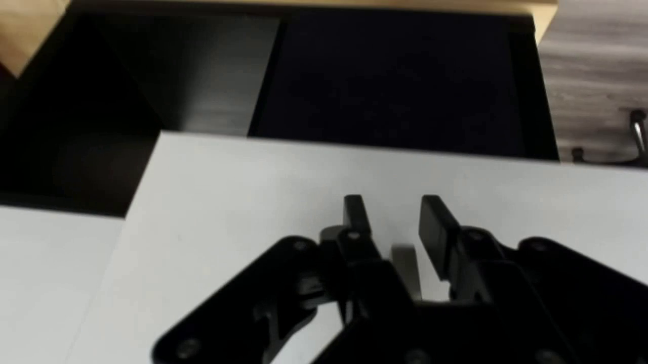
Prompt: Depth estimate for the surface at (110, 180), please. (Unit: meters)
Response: approx. 0.735 meters

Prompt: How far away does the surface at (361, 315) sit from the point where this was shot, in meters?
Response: approx. 0.088 meters

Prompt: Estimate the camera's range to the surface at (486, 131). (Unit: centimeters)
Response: approx. 45.0 centimeters

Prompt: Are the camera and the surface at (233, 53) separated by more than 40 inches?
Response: no

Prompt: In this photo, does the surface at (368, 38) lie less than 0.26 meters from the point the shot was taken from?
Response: no

